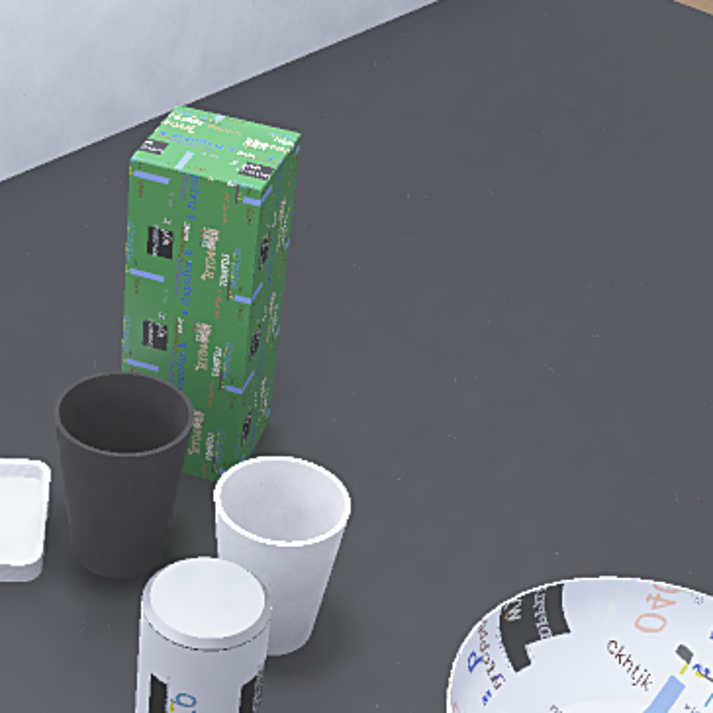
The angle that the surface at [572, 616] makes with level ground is 62 degrees.
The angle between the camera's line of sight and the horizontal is 35 degrees.
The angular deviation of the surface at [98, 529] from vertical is 7 degrees.
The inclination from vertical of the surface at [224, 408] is 0 degrees.
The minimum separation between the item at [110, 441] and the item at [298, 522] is 3.2 centimeters.
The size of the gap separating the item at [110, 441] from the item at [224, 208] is 4.3 centimeters.
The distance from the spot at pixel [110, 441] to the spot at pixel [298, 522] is 13.3 centimeters.
